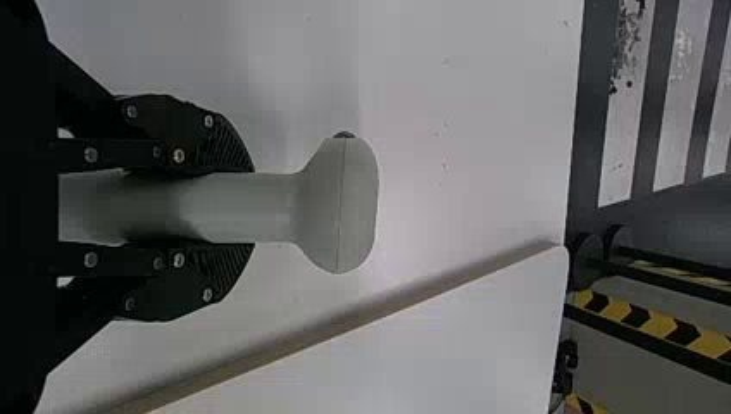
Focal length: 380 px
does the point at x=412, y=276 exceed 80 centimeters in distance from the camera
No.
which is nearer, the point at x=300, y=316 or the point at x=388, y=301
point at x=300, y=316
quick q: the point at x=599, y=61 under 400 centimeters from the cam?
Yes.
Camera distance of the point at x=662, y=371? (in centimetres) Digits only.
178.1
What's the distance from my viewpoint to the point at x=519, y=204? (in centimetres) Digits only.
41.1
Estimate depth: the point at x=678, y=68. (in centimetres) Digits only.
238.4
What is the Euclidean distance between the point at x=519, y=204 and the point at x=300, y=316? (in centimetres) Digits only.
26.6
